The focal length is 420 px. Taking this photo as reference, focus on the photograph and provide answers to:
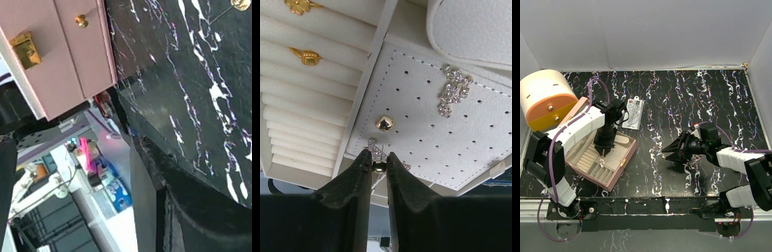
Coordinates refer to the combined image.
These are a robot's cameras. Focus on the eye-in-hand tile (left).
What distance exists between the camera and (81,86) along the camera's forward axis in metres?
0.381

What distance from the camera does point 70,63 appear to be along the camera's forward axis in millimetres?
343

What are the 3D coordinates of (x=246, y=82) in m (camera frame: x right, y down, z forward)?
(0.051, -0.019, 0.184)

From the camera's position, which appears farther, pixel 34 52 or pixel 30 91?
pixel 30 91

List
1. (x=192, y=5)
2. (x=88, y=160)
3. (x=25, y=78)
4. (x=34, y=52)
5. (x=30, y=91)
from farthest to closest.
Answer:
(x=88, y=160) → (x=30, y=91) → (x=25, y=78) → (x=34, y=52) → (x=192, y=5)

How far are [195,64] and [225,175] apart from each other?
0.284ft

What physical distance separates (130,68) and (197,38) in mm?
149

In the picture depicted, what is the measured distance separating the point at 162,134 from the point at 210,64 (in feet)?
0.544

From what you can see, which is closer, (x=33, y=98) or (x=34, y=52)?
(x=34, y=52)

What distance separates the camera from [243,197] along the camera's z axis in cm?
26.5

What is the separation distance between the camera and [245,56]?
17.2 cm

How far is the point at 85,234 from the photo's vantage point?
2908 millimetres

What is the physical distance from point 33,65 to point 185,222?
0.859 feet

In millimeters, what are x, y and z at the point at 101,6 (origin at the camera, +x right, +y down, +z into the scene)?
(-18, -89, 309)

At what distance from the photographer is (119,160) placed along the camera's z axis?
0.775 meters

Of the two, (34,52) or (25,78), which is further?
(25,78)

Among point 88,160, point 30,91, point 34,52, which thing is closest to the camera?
point 34,52

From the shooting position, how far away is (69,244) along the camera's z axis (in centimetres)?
290.3

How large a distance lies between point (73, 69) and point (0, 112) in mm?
192

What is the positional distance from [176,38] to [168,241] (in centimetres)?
16.1

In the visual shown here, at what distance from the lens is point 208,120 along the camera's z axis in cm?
24.8

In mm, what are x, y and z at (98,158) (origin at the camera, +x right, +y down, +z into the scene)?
(-67, 78, 1018)

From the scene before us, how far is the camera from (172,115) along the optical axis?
312 mm
